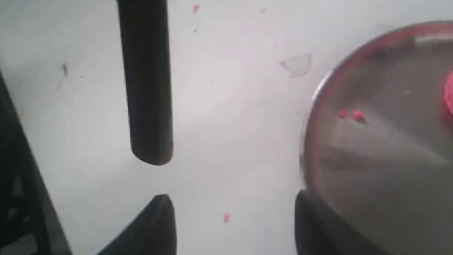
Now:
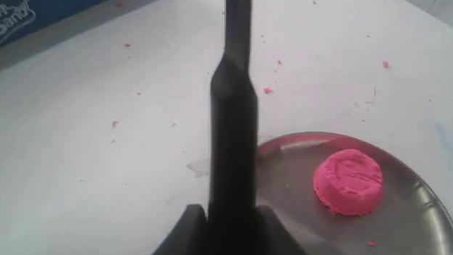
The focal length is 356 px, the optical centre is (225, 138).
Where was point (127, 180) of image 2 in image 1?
[211, 77]
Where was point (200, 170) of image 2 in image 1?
[295, 69]
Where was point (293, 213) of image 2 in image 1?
[411, 128]
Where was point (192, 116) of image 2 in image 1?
[289, 0]
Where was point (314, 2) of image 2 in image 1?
out of view
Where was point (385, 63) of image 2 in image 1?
out of view
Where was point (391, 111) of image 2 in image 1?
out of view
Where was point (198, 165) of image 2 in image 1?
[293, 63]
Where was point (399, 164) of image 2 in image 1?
out of view
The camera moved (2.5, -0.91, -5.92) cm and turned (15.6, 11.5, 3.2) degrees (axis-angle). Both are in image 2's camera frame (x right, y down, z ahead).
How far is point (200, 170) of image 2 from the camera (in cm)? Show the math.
Match in image 1: (295, 69)
Lens distortion: small
Without the rotation = (295, 69) rotated by (-15.6, -11.5, -3.2) degrees = (221, 166)
Shift in x = 221 - 200 = 21 px
Pixels from centre = 221 - 225 = -4 px
Depth = (focal length * move right - pixels from centre * move ahead) / shift = (356 * 2.5 - (-4) * (-5.92)) / 21 = (890 - 23.68) / 21 = 866.32 / 21 = 41.3 cm
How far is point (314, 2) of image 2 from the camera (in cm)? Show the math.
Match in image 1: out of view, so can't triangulate
Depth by eye: about 63.6 cm
